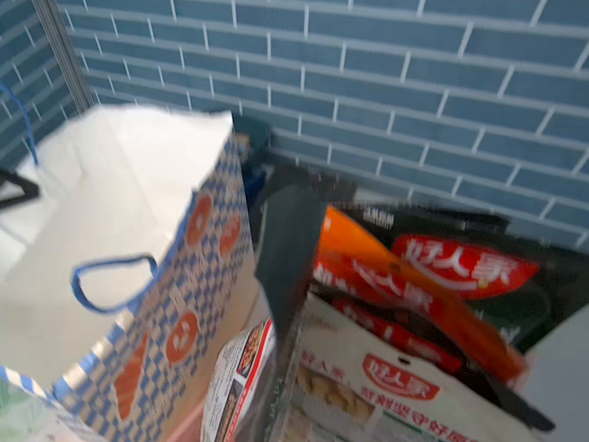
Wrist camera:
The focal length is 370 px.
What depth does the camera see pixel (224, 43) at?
Roughly 29 in from the viewpoint.
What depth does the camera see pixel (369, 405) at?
Roughly 11 in from the viewpoint.
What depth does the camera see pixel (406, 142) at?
Roughly 28 in from the viewpoint.
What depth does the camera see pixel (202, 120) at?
Roughly 16 in from the viewpoint.
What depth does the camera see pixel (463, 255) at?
Roughly 14 in from the viewpoint.
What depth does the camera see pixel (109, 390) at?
Roughly 9 in from the viewpoint.
